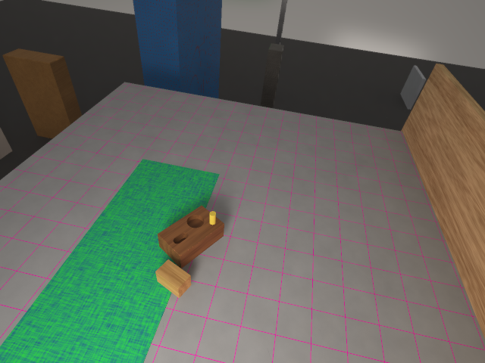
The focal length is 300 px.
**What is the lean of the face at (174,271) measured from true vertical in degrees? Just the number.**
90

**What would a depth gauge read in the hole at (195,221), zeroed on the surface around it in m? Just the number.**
0.012

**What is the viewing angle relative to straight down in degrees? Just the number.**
48

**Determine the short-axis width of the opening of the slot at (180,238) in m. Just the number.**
0.015

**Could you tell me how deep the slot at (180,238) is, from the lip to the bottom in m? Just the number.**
0.016

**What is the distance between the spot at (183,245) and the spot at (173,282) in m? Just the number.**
0.068

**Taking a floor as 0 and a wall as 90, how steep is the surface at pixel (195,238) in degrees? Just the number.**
1

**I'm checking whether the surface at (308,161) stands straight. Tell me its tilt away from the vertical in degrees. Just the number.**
90

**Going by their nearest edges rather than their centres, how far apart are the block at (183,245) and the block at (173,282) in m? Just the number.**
0.013

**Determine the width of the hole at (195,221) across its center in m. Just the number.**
0.033

